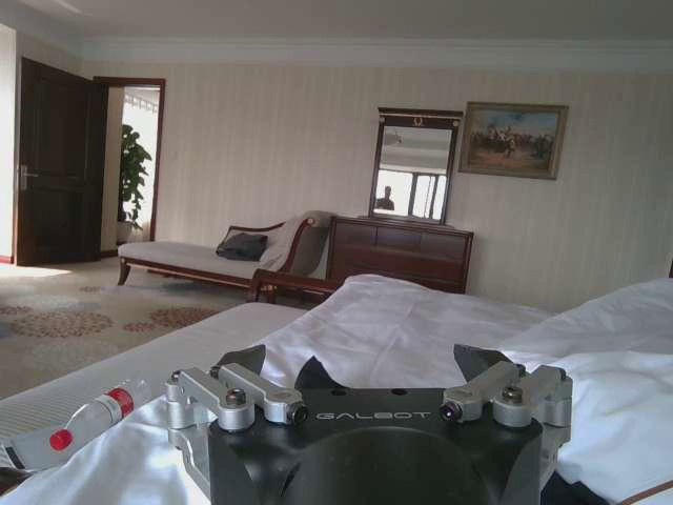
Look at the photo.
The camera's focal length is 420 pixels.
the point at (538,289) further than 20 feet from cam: No.
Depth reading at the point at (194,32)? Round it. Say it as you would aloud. Thirteen feet.
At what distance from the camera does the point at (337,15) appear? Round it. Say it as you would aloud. Eleven feet.
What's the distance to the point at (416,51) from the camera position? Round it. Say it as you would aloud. Twelve feet.
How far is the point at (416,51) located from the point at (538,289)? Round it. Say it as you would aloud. Eight feet.
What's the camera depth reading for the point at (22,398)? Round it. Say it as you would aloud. Three feet.
